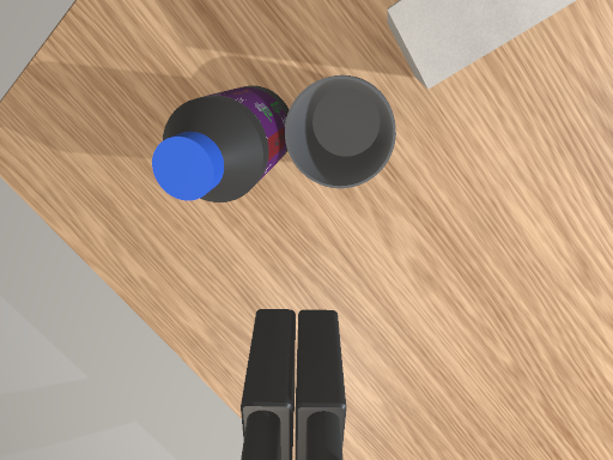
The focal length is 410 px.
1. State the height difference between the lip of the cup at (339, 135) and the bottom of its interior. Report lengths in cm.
4.3cm
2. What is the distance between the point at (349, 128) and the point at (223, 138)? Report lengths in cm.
10.6cm
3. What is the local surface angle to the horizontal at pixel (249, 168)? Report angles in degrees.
56 deg
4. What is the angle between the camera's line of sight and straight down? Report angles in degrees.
25 deg
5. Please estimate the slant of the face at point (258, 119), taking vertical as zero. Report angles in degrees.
1 deg
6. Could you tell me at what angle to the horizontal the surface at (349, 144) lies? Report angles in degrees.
0 deg
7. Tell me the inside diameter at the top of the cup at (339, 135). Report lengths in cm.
6.1cm
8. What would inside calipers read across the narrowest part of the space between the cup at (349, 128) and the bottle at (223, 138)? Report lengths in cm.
0.5cm
